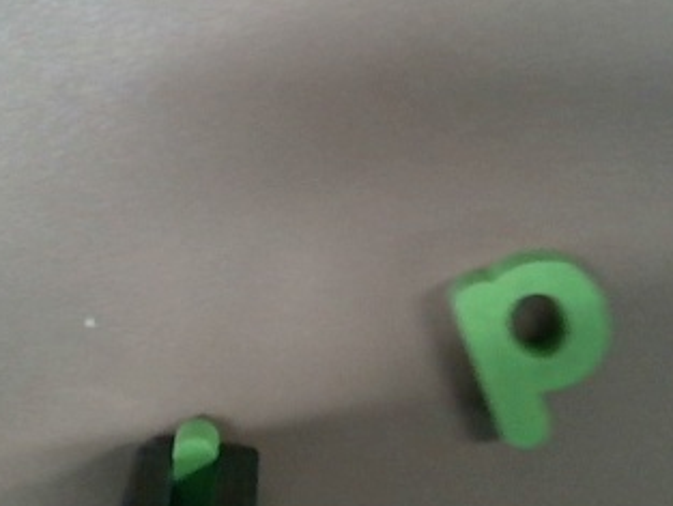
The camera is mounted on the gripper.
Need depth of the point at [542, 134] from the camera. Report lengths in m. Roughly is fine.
0.15 metres

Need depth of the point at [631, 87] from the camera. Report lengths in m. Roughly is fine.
0.15 metres

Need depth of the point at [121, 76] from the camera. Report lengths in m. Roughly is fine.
0.14 metres

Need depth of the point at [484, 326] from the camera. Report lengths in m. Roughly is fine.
0.15 metres

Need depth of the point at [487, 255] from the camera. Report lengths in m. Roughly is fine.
0.15 metres

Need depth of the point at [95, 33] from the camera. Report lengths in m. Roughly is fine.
0.14 metres

